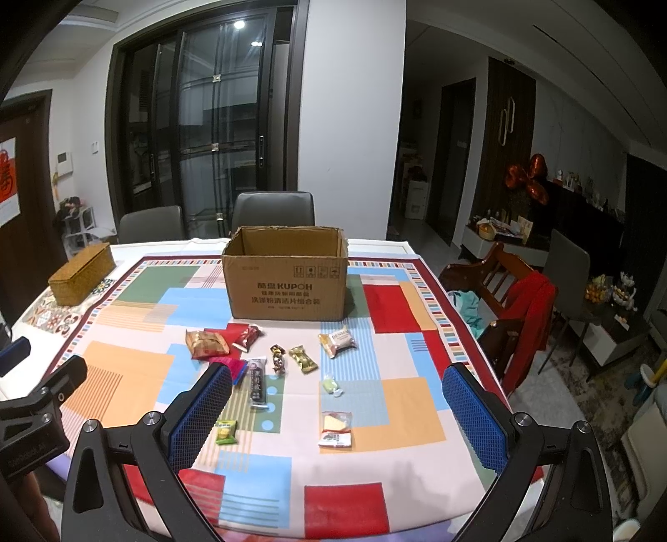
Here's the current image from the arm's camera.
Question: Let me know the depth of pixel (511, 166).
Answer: 196.8 cm

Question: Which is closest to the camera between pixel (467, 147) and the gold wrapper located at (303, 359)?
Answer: The gold wrapper located at (303, 359)

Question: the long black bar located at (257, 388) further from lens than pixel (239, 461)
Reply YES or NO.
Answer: YES

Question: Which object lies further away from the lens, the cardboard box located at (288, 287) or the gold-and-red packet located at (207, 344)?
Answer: The cardboard box

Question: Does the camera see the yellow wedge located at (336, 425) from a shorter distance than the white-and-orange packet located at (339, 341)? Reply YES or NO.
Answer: YES

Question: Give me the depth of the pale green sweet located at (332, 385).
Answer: 38.3 cm

